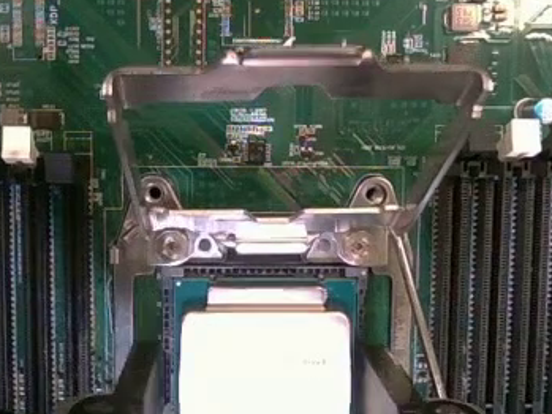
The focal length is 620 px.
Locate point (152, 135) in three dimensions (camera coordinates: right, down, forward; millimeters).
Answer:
(-31, -18, 153)

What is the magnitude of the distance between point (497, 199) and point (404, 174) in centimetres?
2.3

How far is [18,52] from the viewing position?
0.484 feet

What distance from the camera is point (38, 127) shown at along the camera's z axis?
14.9 cm

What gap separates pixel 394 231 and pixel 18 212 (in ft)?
0.308

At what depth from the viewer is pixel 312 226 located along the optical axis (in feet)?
0.507

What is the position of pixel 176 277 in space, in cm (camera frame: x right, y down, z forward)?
(-2.5, 1.7, 15.2)

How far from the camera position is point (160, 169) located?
15.4 centimetres

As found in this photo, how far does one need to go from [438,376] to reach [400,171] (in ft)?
0.174

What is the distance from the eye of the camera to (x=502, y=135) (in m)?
0.163

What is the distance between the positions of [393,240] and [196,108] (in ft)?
0.194

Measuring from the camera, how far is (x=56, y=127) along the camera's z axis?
0.490 feet

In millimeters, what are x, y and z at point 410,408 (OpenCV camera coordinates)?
(23, 35, 113)

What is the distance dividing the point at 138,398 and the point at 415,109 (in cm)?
9.6

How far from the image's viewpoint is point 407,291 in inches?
6.35

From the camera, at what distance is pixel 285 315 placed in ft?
0.505

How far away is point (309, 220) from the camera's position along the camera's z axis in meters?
0.154

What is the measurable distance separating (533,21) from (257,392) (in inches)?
4.53
